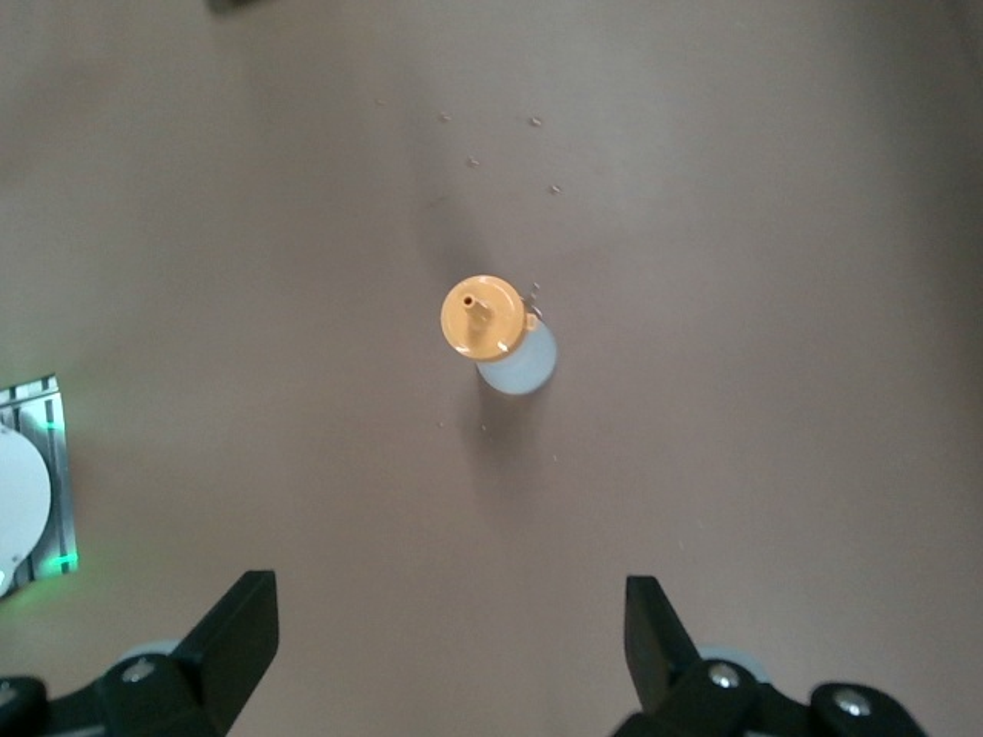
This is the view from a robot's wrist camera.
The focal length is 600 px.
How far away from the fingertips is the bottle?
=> 0.220 m
